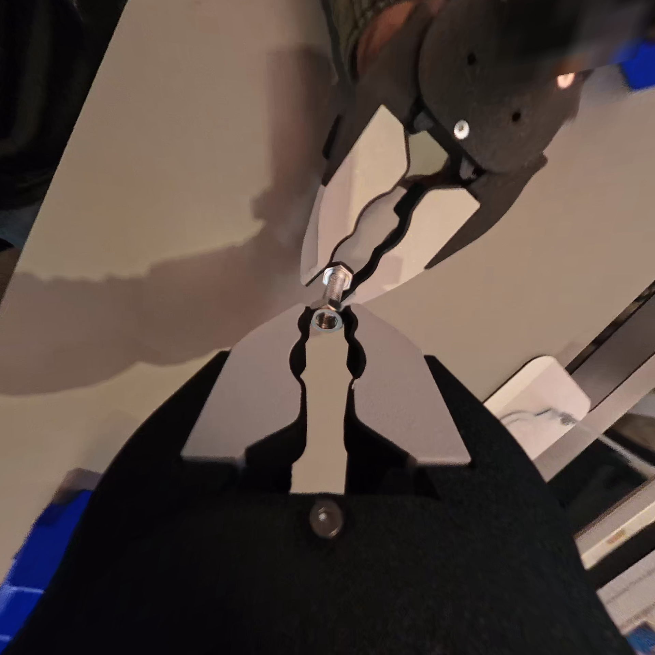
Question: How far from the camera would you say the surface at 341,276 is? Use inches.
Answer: 6.1 in

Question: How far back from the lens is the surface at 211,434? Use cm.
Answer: 6.7 cm

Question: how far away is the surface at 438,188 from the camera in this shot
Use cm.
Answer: 13.5 cm

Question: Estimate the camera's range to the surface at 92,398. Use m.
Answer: 0.287 m

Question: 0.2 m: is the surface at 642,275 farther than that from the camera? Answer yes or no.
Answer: Yes

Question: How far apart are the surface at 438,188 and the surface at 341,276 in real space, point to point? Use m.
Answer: 0.064 m

